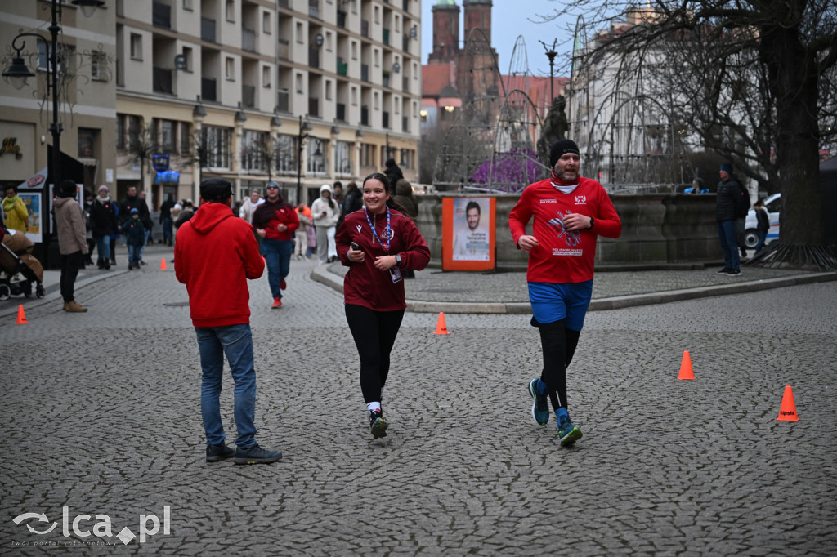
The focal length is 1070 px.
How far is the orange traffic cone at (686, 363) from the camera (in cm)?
919.5
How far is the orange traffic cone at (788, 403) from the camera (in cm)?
738.3
